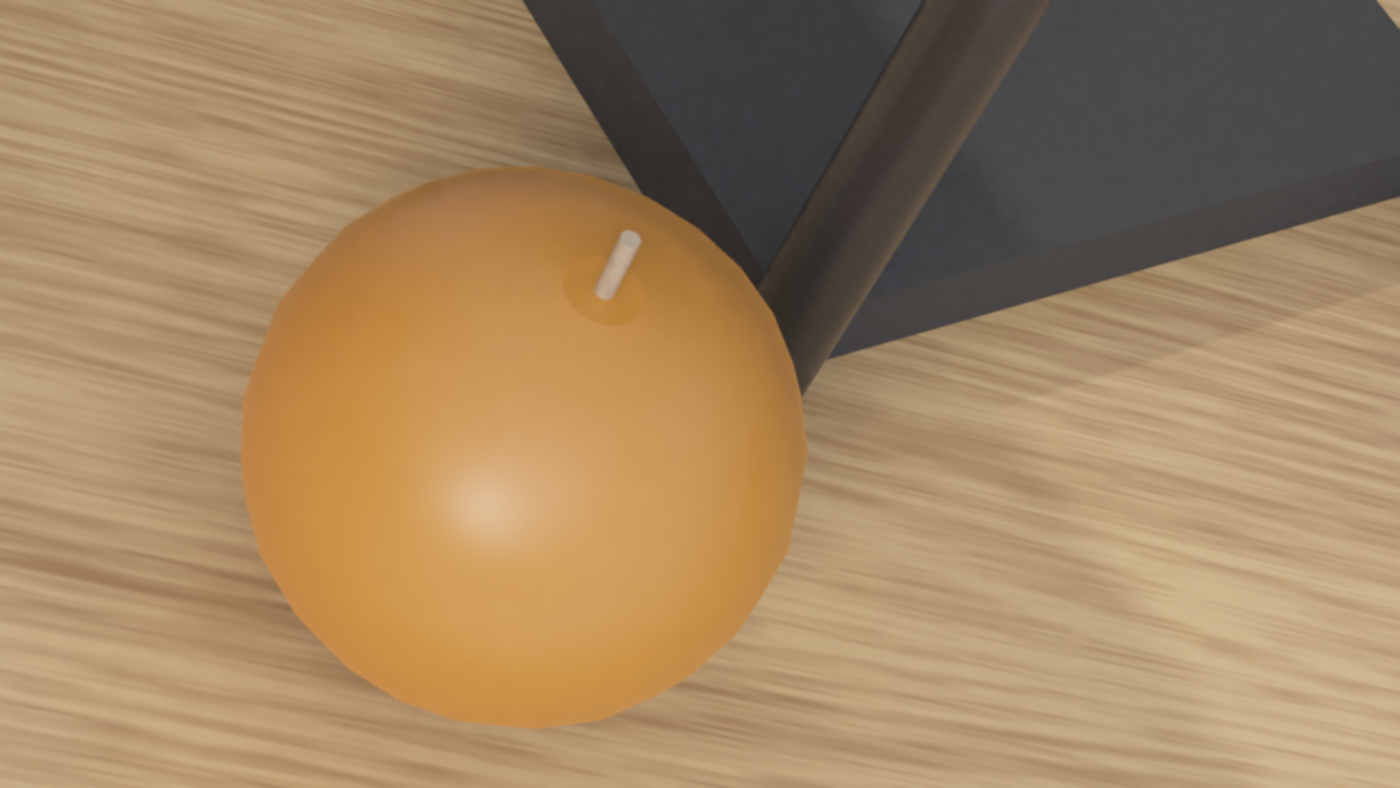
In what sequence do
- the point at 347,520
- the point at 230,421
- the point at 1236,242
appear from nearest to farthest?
the point at 347,520
the point at 230,421
the point at 1236,242

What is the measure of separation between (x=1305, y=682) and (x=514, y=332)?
0.160 metres

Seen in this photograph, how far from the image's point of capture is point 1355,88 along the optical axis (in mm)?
477

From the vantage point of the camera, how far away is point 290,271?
0.391 m

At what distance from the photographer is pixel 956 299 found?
0.423 metres

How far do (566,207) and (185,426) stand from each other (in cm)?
7.4

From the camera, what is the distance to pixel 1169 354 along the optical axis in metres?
0.444

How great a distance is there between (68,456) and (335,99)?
0.082 metres

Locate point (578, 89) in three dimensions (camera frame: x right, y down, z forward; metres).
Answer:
(-0.020, -0.049, 0.433)

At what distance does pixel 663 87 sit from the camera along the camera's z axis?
41.7 cm

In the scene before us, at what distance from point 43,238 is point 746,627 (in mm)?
115

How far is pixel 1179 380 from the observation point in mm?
441

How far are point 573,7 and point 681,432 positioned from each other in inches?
5.18

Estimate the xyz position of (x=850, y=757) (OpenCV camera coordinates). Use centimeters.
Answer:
(2.1, 5.1, 37.5)

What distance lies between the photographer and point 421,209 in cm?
32.8

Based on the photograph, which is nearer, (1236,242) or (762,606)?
(762,606)

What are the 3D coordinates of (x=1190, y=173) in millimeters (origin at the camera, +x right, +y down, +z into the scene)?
(82, -37, 448)

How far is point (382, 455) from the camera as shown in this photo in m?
0.311

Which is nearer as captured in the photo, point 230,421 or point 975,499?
point 230,421

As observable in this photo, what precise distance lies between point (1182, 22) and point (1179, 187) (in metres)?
0.041

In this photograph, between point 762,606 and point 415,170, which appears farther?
point 415,170

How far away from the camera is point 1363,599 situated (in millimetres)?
426

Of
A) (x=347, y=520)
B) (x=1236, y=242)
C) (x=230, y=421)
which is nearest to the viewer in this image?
(x=347, y=520)
